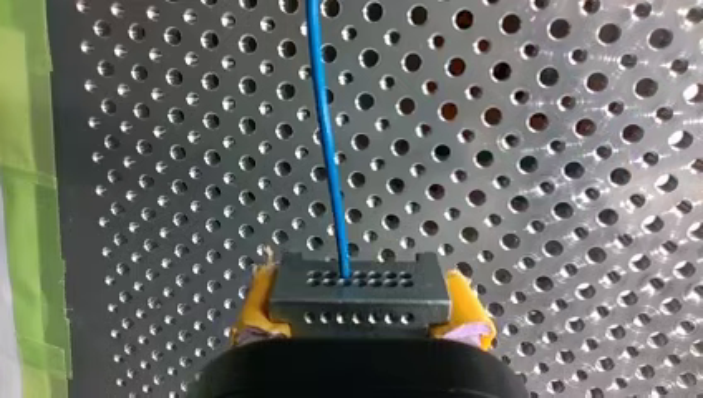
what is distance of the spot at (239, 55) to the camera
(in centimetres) 24.6
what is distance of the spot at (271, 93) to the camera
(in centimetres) 25.0
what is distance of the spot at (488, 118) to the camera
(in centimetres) 23.5
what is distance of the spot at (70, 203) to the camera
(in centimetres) 30.0
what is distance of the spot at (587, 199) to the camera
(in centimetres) 23.5
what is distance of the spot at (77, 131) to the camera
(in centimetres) 28.2
